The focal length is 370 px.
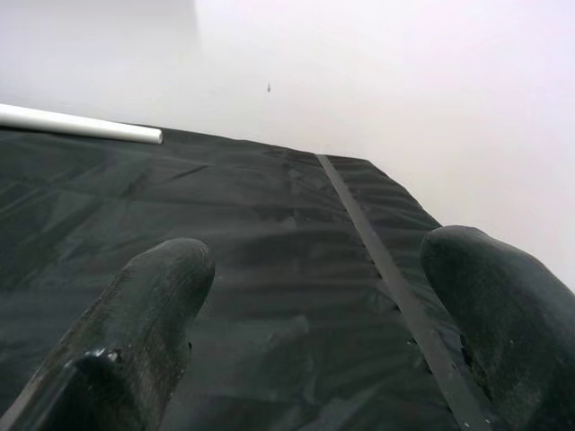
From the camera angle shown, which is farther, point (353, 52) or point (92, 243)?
point (353, 52)

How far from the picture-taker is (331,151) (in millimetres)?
702

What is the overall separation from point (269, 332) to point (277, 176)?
1.081ft

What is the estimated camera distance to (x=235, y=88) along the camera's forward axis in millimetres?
656

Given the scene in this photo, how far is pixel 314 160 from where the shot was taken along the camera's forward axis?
25.24 inches

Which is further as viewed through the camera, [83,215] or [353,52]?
[353,52]

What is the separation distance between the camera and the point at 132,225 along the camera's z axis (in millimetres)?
301

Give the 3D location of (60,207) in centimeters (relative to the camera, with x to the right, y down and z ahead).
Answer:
(-19.1, -0.1, 31.0)

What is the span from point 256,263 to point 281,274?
22mm

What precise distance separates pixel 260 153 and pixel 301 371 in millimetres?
483

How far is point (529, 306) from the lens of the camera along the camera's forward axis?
64 millimetres

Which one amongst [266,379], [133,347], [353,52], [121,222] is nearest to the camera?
[133,347]

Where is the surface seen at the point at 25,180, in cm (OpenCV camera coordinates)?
(-25.3, -2.8, 35.5)

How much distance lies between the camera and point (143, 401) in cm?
6.3

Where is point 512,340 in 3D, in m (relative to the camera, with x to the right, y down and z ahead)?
(0.043, 0.025, 0.067)

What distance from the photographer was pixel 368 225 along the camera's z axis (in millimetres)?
386

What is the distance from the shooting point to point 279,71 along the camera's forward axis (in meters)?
0.648

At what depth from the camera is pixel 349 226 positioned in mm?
375

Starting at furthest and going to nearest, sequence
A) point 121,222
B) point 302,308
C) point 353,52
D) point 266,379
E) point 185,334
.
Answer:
point 353,52 > point 121,222 > point 302,308 > point 266,379 > point 185,334

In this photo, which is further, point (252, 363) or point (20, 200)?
point (20, 200)

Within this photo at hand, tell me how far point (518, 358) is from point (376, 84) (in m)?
0.662

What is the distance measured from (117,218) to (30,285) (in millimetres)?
105

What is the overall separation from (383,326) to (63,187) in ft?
1.052
